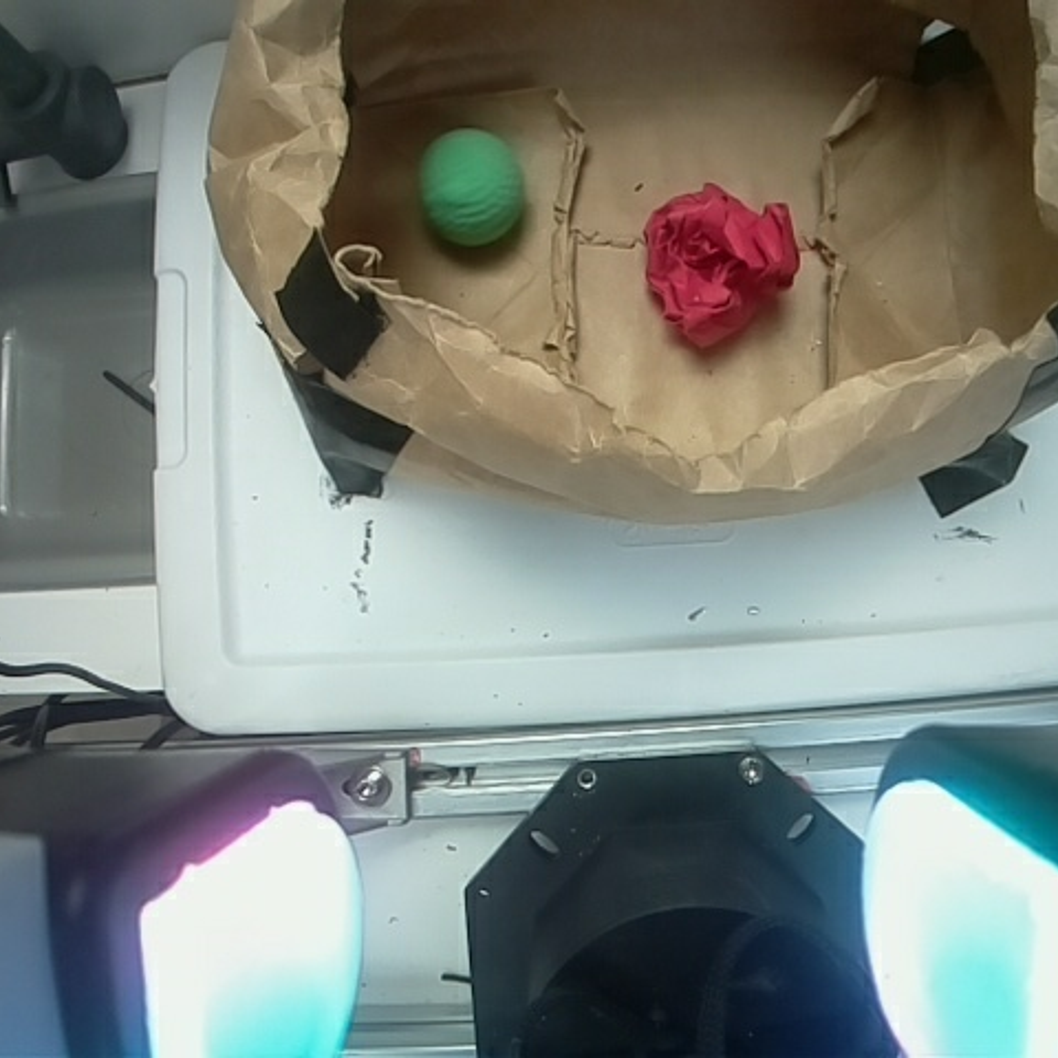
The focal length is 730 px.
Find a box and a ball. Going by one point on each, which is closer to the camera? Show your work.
Box: pixel (640, 461), depth: about 16.1 cm
Ball: pixel (472, 188), depth: about 28.1 cm
Depths: 16.1 < 28.1
Closer: box
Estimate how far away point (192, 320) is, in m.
0.307
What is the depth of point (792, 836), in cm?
26.0
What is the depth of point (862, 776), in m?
0.280
